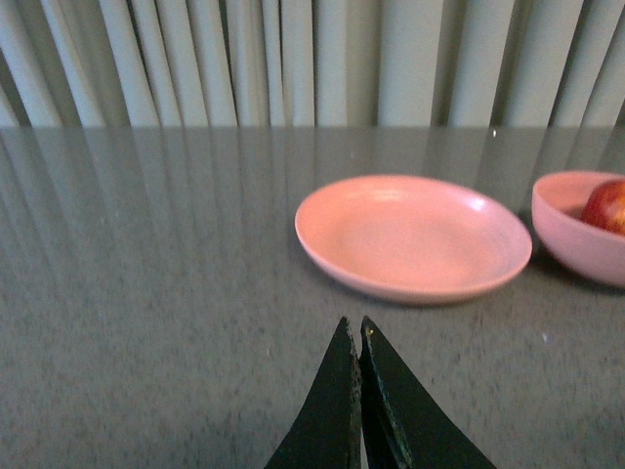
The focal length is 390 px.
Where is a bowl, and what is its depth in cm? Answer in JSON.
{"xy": [583, 244], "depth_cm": 27.2}
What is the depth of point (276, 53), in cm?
63.3
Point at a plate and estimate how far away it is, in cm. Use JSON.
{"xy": [412, 236], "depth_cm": 35.6}
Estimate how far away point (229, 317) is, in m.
0.273
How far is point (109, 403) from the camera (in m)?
0.215
